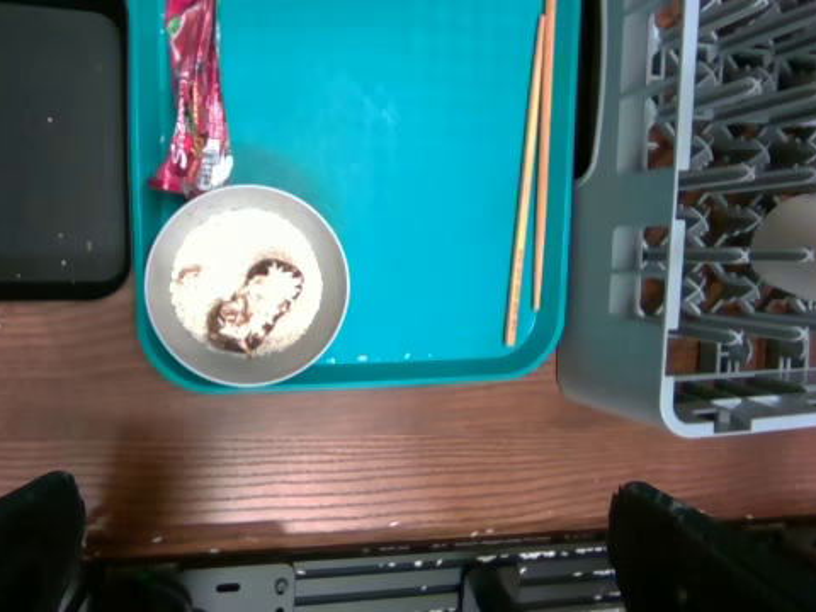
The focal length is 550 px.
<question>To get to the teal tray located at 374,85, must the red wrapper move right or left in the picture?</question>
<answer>Right.</answer>
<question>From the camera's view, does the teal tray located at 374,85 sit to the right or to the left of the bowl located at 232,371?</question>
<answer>Right.</answer>
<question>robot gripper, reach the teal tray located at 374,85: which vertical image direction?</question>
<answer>Up.</answer>
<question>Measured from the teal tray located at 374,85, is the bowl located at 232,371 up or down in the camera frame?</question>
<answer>Down.</answer>
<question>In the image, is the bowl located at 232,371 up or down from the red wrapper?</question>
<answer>Down.</answer>
